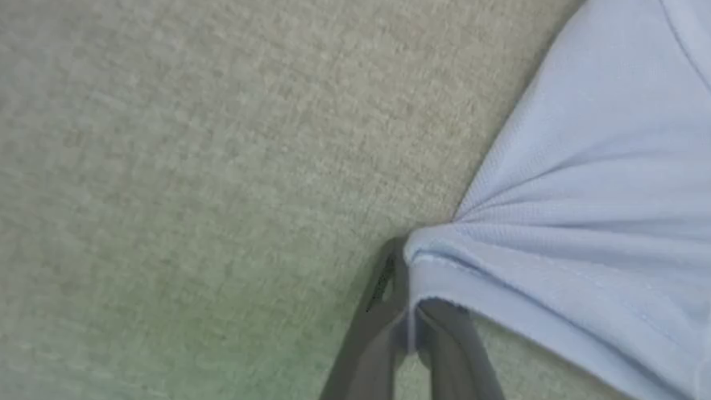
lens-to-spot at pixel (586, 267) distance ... 10.9 centimetres.
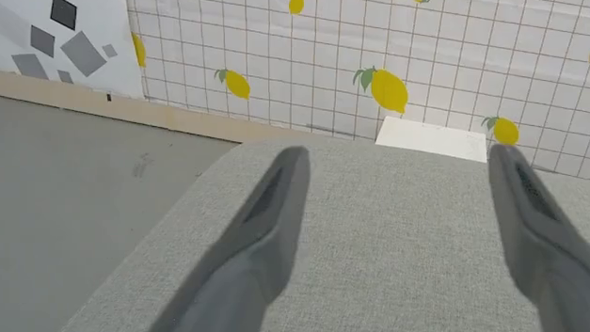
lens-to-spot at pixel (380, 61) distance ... 88.1 centimetres.
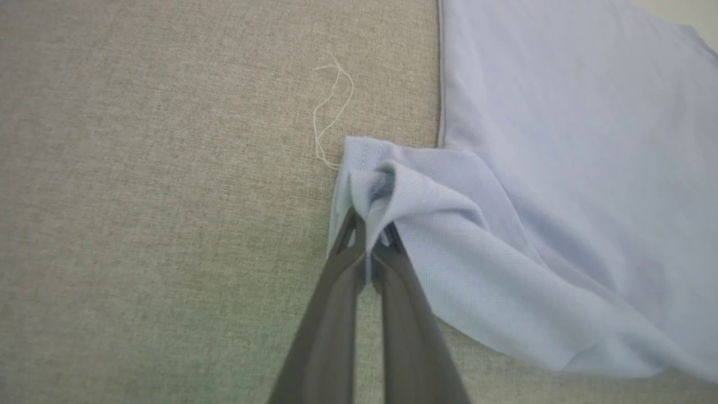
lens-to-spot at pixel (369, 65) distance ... 16.5 centimetres.
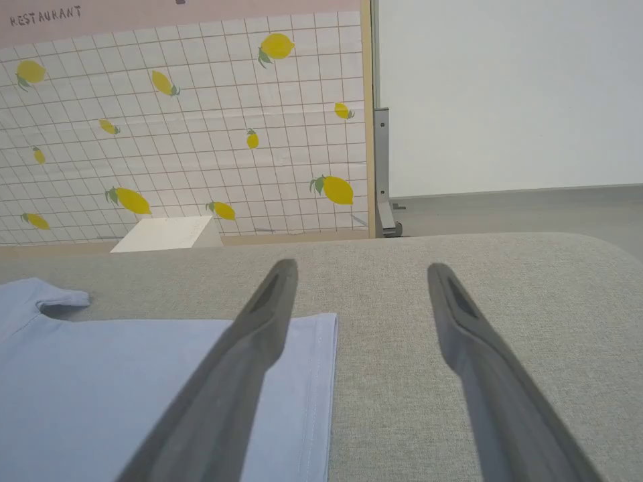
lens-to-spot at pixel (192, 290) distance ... 36.7 centimetres.
